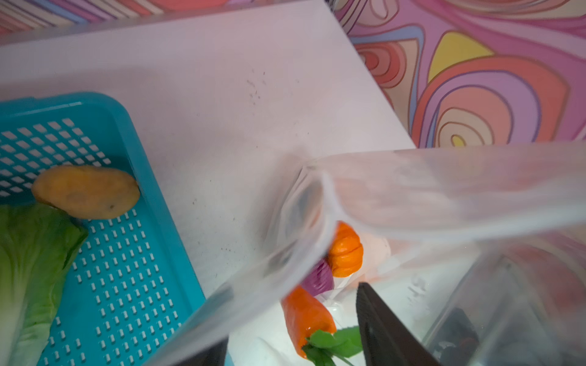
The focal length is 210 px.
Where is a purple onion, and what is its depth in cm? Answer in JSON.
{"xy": [320, 273], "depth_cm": 27.4}
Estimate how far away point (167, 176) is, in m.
0.303
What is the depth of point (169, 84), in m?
0.343
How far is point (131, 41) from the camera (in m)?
0.342
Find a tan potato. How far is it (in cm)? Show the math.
Pixel: (92, 192)
Opposite edges: (85, 165), (85, 218)
Apparent size = 218 − 165 = 53 px
Physical size ≈ 5.5 cm
Distance from the camera = focal length × physical size ÷ apparent size = 210 × 5.5 ÷ 53 = 21.8 cm
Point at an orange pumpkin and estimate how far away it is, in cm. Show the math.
Pixel: (346, 250)
Opposite edges: (331, 246), (362, 258)
Apparent size = √((362 − 331)² + (258 − 246)²) = 33 px
Physical size ≈ 4.9 cm
Distance from the camera = focal length × physical size ÷ apparent size = 210 × 4.9 ÷ 33 = 31.2 cm
